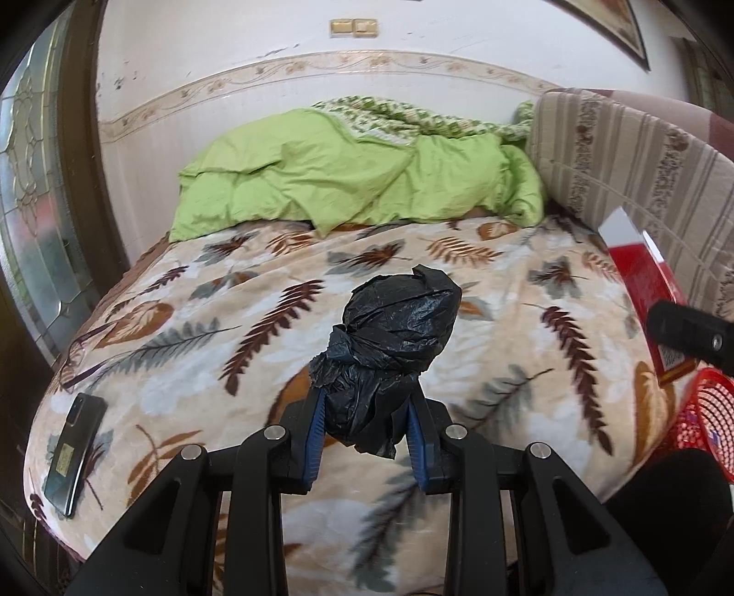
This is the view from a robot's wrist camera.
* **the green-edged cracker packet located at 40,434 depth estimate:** No green-edged cracker packet in this image.
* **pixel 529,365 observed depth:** 0.260m.
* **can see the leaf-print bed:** True.
